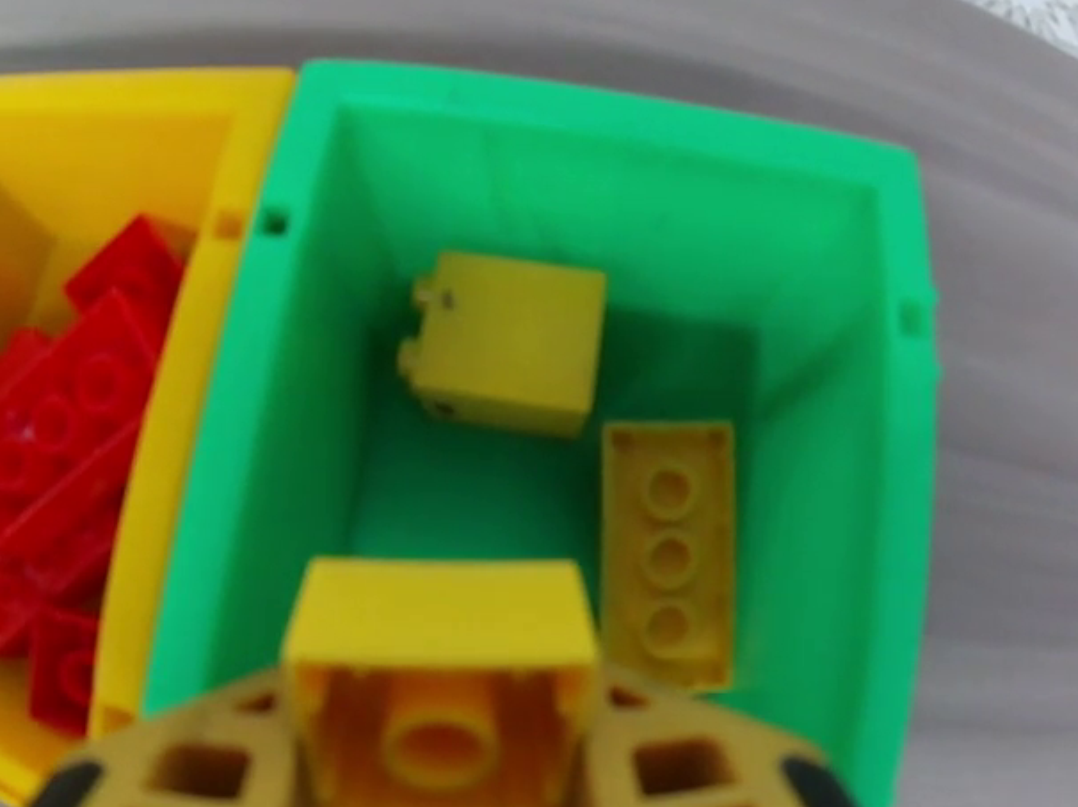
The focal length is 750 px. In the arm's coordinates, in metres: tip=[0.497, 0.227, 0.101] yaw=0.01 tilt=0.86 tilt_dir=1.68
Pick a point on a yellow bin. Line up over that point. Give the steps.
Yellow bin: pixel (4, 178)
Where the gripper would land: (464, 701)
Error right in the image ~ -0.134 m
Error up in the image ~ 0.120 m
Image right, in the arm's axes = (cos(yaw), sin(yaw)) = (cos(0.01), sin(0.01)) = (1.000, 0.010)
Image up, in the arm's axes = (-sin(yaw), cos(yaw)) = (-0.010, 1.000)
Move = error right * image right + error up * image up = -0.134 * (1.000, 0.010) + 0.120 * (-0.010, 1.000) = (-0.135, 0.119) m
New position = tip + move = (0.497, 0.227) + (-0.135, 0.119) = (0.362, 0.346) m
Distance to move = sqrt((-0.135)**2 + 0.119**2) = 0.180 m
Already lined up (within 0.02 m)? 0.180 >= 0.02, so no
